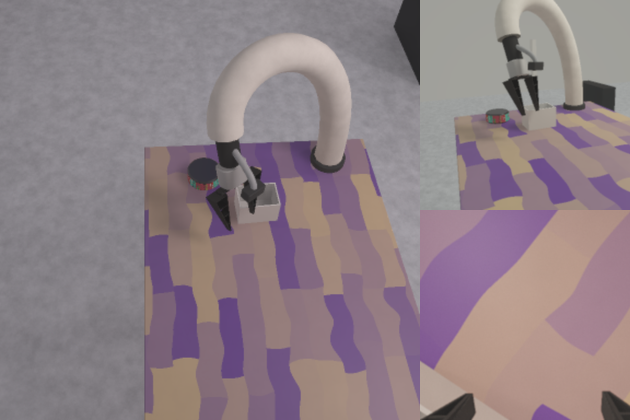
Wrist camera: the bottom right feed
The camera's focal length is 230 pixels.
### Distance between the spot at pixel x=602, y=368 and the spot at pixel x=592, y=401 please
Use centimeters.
~3cm.

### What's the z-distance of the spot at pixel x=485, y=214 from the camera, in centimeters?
~22cm.

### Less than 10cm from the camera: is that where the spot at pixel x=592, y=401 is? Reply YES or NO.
NO.

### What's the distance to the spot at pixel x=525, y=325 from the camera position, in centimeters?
~20cm.

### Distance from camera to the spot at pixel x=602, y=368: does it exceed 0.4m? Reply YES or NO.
NO.

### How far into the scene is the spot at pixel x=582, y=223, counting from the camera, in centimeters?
~21cm.

